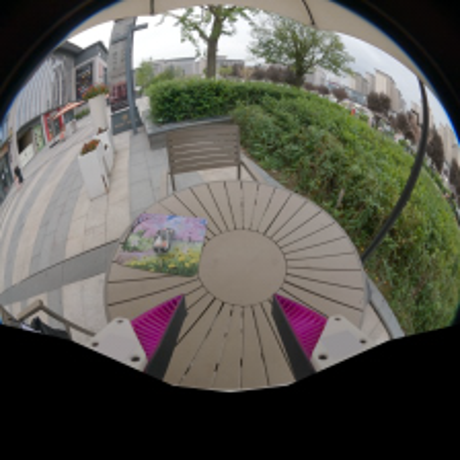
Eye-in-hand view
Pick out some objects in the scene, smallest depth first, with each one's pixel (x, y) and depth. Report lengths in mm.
colorful floral picture: [157, 243], 495 mm
brown slatted chair: [200, 146], 1102 mm
white planter: [95, 177], 1747 mm
white planter: [105, 138], 2207 mm
green hedge: [171, 101], 2566 mm

